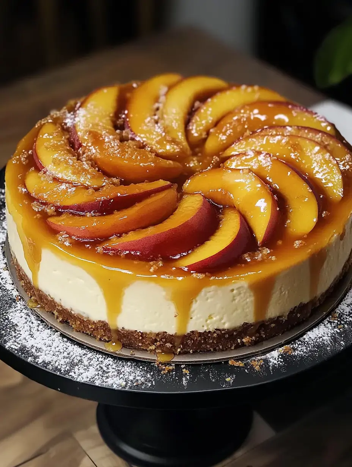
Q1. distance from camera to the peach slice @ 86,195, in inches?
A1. Close to 19.6 inches.

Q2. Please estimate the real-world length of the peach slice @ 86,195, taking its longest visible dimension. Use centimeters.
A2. Looks like 8.0 centimeters.

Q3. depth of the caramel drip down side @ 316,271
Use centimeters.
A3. It's roughly 50.0 centimeters from the lens.

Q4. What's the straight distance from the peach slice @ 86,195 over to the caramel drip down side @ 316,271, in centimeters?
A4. roughly 13.6 centimeters

